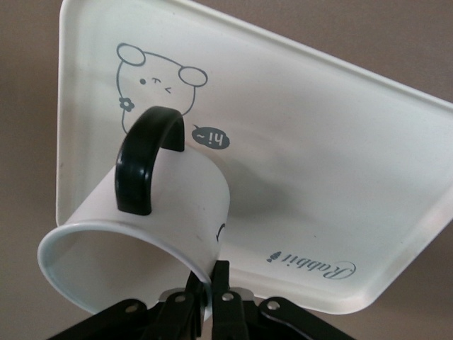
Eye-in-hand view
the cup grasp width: 73 millimetres
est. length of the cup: 117 millimetres
